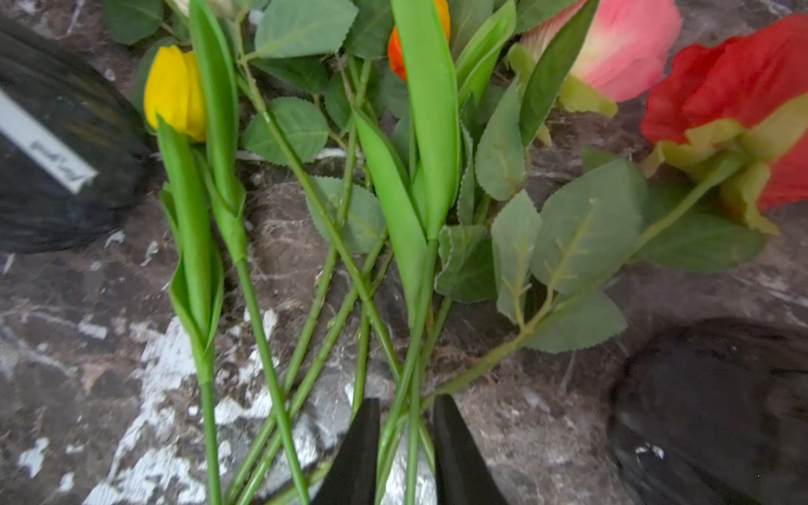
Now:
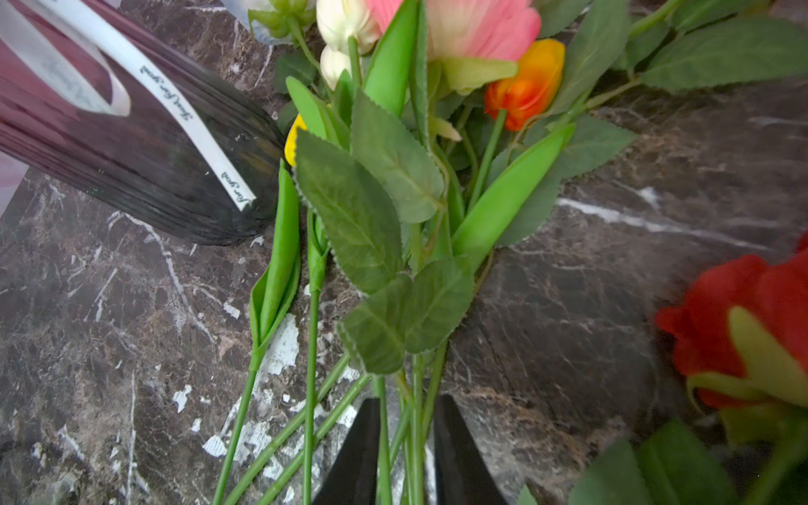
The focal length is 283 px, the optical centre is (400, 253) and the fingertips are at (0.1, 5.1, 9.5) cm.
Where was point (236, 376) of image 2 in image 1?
[117, 406]
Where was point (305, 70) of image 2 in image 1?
[147, 7]
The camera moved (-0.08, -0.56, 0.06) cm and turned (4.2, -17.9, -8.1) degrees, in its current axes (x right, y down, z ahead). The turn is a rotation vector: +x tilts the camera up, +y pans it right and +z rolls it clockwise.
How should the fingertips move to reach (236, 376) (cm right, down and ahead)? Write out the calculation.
In image 1: (117, 406)
Lens distortion: small
With the camera's turn undone = (117, 406) rotated by (-4.2, 17.9, 8.1) degrees = (234, 368)
Shift in y = 368 − 376 = -8 px, too small to triangulate
Depth by eye ≈ 19.8 cm
Right of the camera ≈ -11.5 cm
Down from the camera ≈ 8.1 cm
Offset = (right, down, depth) − fingertips = (-11.5, 8.1, 19.8) − (0.1, 5.1, 9.5) = (-11.6, 3.0, 10.3) cm
Between the fingers? no
